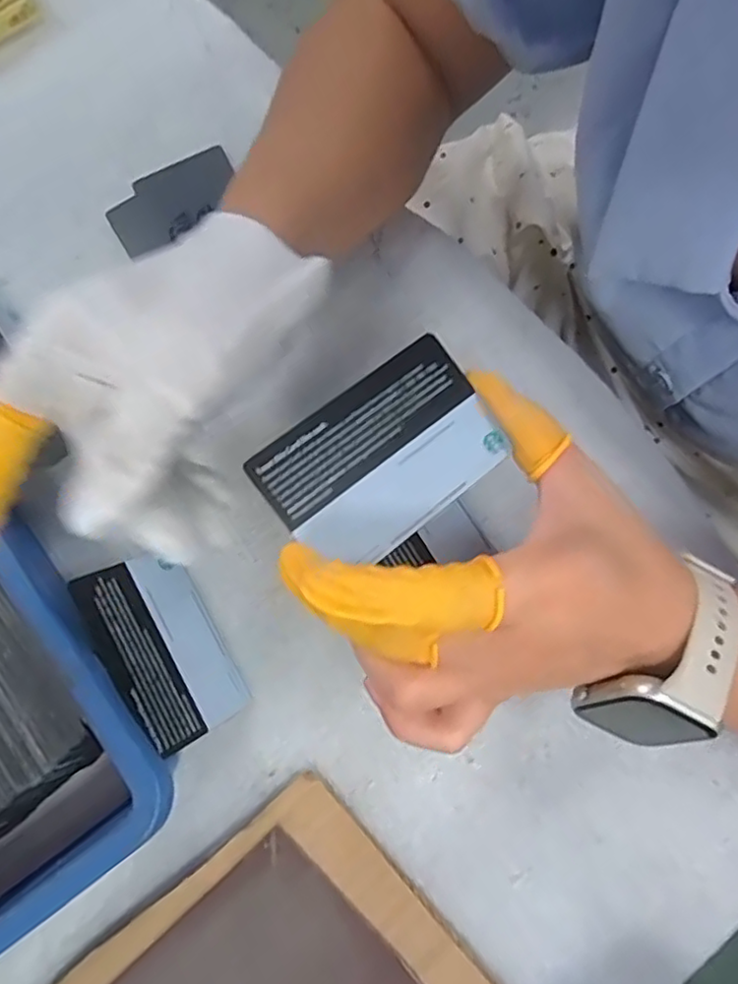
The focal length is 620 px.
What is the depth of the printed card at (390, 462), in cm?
21.8
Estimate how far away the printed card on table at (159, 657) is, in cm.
28.2
